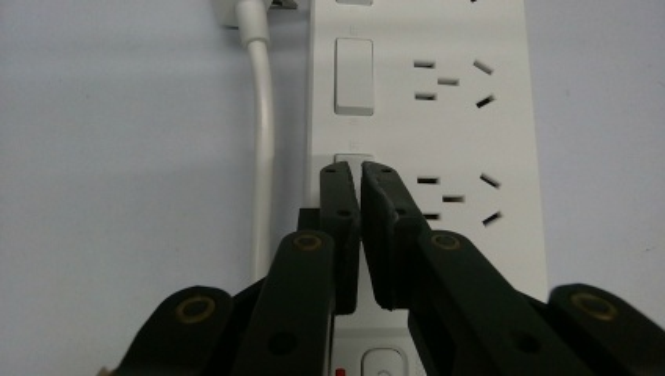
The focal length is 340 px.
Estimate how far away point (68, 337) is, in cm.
12.3
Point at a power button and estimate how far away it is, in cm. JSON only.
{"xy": [381, 359], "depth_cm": 10.7}
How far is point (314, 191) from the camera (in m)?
0.104
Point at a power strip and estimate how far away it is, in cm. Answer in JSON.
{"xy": [421, 108], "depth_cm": 12.3}
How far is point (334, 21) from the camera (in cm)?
12.5
